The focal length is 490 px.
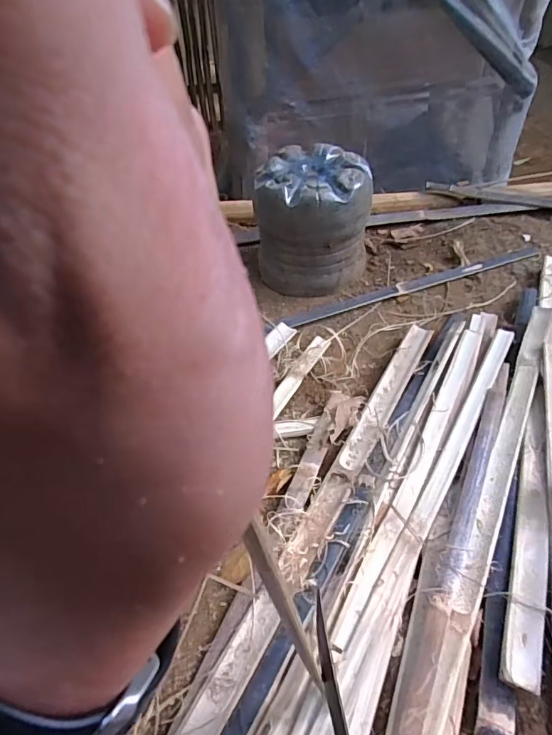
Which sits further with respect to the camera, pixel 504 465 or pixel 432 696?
pixel 504 465

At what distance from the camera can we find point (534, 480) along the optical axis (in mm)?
706

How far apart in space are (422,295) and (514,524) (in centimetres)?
55.0

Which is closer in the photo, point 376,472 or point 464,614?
point 464,614

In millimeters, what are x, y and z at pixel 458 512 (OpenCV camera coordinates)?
(254, 202, 683)

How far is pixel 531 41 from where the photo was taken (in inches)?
48.76

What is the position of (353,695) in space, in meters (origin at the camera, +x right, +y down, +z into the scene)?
(0.087, 0.369, 0.552)

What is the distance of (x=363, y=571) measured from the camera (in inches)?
25.14

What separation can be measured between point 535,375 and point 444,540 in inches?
13.90

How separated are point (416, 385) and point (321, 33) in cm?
89.1

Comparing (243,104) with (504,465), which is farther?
(243,104)

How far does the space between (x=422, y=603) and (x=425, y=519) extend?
0.112 meters

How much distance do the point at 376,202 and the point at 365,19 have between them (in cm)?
41.5

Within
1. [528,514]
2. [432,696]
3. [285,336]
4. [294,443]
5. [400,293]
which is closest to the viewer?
[432,696]

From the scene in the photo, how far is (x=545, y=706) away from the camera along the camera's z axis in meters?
0.536

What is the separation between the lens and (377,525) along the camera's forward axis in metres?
0.677

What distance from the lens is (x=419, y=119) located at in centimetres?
143.5

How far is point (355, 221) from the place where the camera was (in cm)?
97.1

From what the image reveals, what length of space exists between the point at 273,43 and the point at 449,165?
2.020 feet

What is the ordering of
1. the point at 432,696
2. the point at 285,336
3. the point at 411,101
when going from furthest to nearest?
the point at 411,101
the point at 285,336
the point at 432,696

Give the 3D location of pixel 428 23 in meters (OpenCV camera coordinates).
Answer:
(0.384, -0.868, 1.238)

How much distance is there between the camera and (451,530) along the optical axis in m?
0.665

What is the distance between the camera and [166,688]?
1.891 ft
